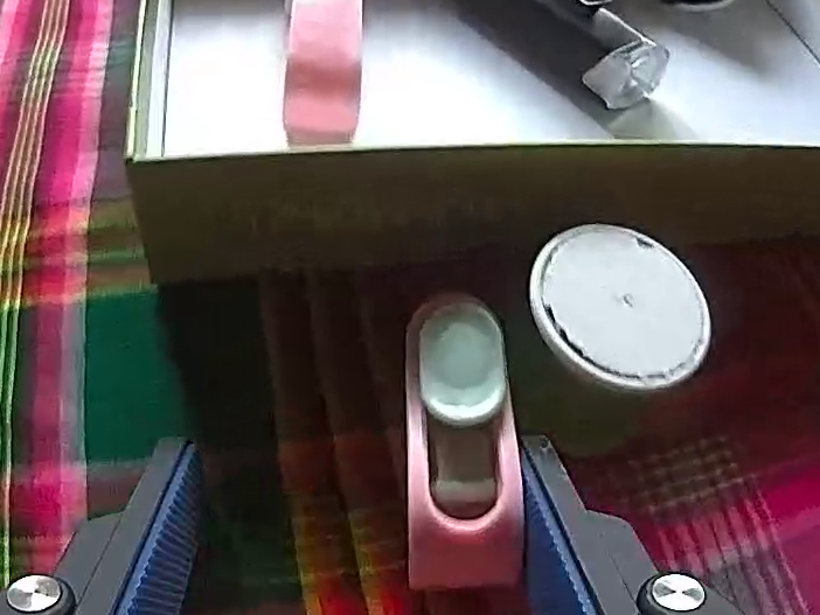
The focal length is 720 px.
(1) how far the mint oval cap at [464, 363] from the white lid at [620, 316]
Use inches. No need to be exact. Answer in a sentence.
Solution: The vector from the mint oval cap at [464, 363] to the white lid at [620, 316] has a length of 1 in.
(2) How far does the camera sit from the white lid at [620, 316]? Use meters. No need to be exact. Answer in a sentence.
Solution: Relative to the camera, the white lid at [620, 316] sits at a depth of 0.12 m.
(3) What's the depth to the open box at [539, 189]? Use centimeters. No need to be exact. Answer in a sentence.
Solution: The z-distance from the camera to the open box at [539, 189] is 14 cm.
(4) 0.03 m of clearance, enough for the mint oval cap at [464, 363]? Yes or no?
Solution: yes
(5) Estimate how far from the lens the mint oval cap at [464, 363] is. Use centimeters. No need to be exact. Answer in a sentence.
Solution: The distance from the camera to the mint oval cap at [464, 363] is 12 cm.
